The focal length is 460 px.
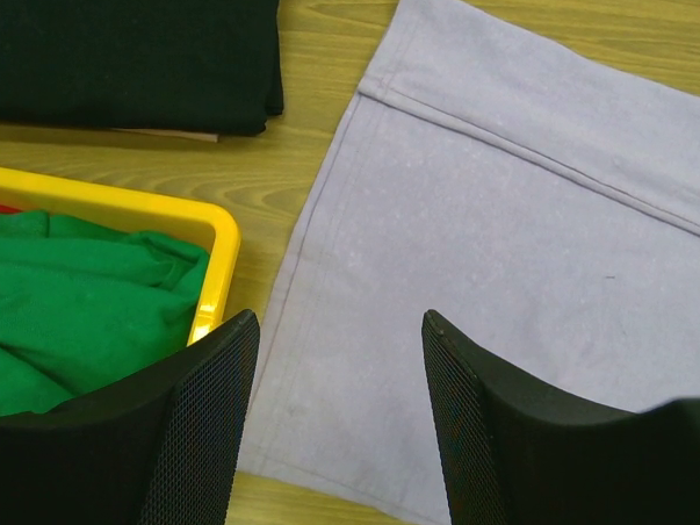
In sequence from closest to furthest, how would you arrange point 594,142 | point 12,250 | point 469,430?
point 469,430, point 12,250, point 594,142

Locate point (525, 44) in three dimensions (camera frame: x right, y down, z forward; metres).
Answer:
(0.137, -0.170, 0.351)

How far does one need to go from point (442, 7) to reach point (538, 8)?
85 millimetres

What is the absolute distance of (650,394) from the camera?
0.29m

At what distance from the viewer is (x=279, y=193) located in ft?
1.07

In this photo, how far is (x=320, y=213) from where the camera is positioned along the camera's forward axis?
0.32 m

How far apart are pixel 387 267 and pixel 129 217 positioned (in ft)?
0.54

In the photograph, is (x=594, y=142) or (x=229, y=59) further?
(x=594, y=142)

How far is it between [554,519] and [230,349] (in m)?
0.08

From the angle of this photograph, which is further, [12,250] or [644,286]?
[644,286]

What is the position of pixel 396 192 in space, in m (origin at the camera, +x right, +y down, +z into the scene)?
(0.033, -0.050, 0.325)

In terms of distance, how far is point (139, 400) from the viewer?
0.256ft

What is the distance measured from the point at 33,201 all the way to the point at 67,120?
6.6 cm

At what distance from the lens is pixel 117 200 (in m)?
0.26

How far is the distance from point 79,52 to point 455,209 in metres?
0.27

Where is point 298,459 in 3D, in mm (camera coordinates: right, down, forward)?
(-31, 121, 279)

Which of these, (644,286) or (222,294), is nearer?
(222,294)

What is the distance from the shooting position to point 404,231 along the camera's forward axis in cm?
31.8

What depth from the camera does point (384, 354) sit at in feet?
0.98

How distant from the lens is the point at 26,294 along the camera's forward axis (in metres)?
0.23

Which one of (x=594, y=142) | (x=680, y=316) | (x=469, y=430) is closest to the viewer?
(x=469, y=430)

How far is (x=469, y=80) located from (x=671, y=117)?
0.518 ft

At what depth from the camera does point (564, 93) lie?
0.34 meters
